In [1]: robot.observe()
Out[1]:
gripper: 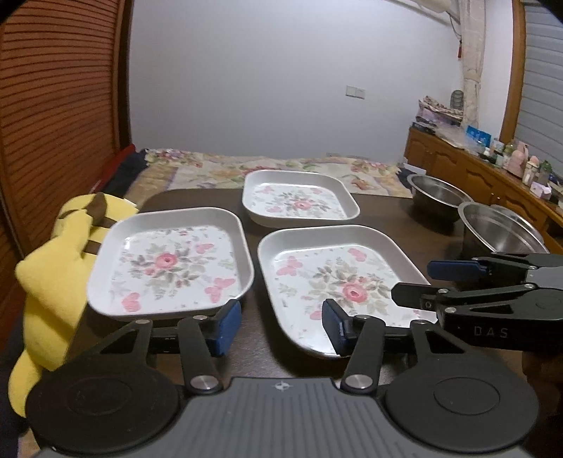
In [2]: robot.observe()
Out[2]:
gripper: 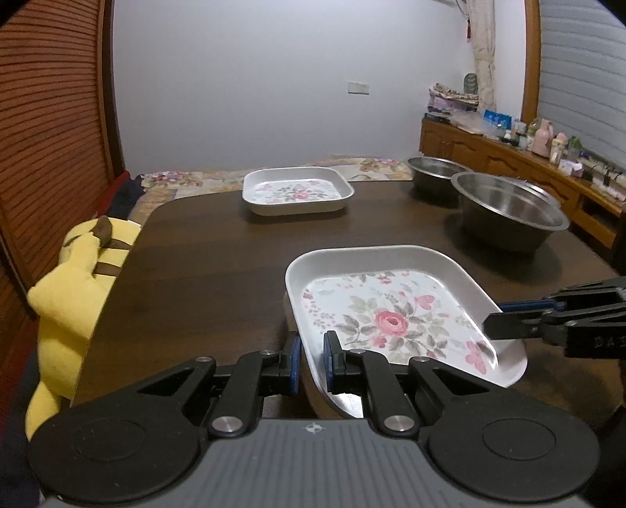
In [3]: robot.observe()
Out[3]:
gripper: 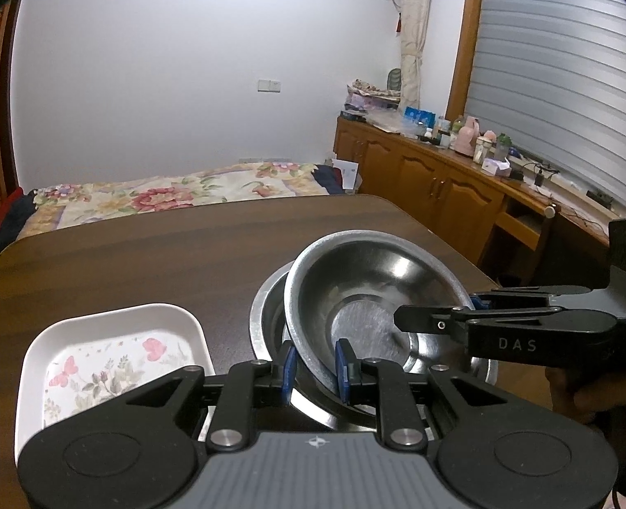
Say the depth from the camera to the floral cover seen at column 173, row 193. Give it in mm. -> 1178
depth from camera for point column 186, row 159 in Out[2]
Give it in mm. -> 1961
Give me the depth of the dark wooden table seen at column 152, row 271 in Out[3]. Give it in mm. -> 305
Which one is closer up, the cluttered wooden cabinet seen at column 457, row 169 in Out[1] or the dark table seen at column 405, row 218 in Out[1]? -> dark table
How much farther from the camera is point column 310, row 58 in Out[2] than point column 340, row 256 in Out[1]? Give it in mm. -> 1432
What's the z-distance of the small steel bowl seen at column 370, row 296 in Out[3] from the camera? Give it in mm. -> 217
